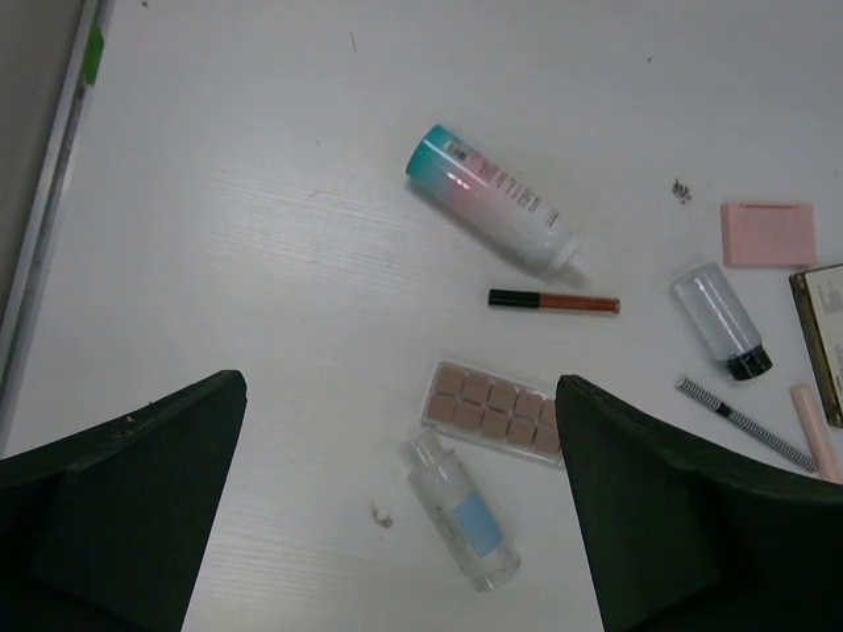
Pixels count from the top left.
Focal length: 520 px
The blue label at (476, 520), when compared with the pink square in the photo, sits on the left.
direction to move the pink square to reach the brown palette, left or right: left
